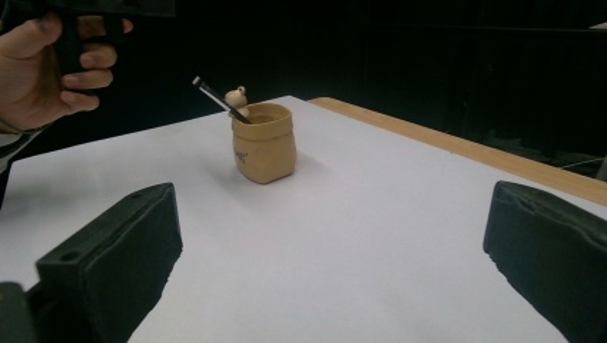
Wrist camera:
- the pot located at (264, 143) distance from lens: 34.8 cm
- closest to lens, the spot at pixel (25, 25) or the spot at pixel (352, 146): the spot at pixel (25, 25)
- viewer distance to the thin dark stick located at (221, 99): 34.5 cm
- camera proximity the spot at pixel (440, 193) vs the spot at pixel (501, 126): the spot at pixel (440, 193)
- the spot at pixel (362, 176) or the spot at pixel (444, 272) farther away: the spot at pixel (362, 176)
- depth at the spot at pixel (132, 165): 43.5 cm
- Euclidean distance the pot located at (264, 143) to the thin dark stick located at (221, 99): 6.8 cm
